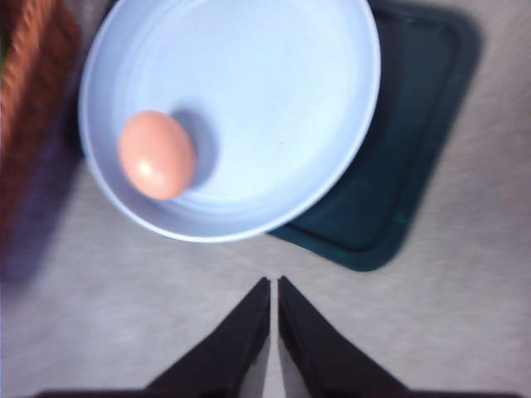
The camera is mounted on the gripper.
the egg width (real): 5 centimetres
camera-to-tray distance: 22 centimetres
